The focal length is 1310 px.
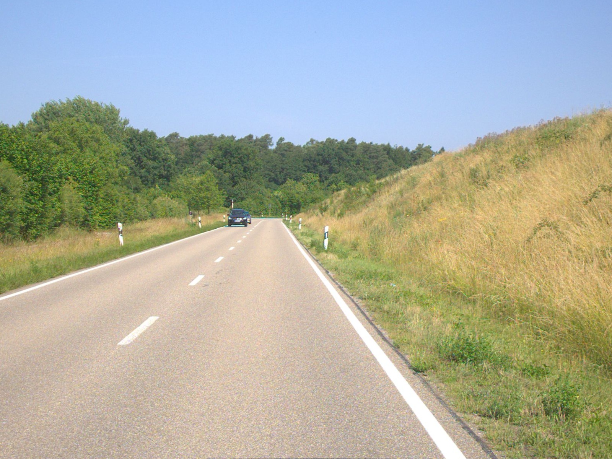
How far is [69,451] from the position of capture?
8.13m

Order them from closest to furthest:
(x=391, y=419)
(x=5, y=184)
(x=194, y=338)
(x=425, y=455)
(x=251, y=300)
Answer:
(x=425, y=455) < (x=391, y=419) < (x=194, y=338) < (x=251, y=300) < (x=5, y=184)

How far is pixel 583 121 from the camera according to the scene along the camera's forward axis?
46230 millimetres

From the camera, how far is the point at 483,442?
28.2ft

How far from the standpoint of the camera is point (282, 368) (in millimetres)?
12623

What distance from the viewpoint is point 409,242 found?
1577 inches

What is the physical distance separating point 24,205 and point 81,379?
2030 inches

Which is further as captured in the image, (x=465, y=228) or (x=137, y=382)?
(x=465, y=228)

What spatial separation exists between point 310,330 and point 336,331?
13.5 inches

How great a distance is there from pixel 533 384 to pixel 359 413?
2.47m

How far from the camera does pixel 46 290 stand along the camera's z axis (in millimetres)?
23895

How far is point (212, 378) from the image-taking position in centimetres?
1179

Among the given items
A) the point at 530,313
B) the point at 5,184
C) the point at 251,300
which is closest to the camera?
the point at 530,313

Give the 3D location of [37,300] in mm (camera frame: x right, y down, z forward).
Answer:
(-4382, 1145, 21383)

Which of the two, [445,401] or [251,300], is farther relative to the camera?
[251,300]

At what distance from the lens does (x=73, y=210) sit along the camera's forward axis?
78621 mm

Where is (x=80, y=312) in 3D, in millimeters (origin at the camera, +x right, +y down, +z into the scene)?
(-3306, 1202, 19151)

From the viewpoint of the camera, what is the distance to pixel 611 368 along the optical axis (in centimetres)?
1295

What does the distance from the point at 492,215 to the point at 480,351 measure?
20.2 m

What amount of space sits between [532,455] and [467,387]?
304 cm

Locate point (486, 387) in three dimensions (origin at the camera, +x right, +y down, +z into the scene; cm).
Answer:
(155, 135, 1128)

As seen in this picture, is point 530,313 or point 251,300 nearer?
point 530,313

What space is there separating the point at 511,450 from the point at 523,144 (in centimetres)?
4937
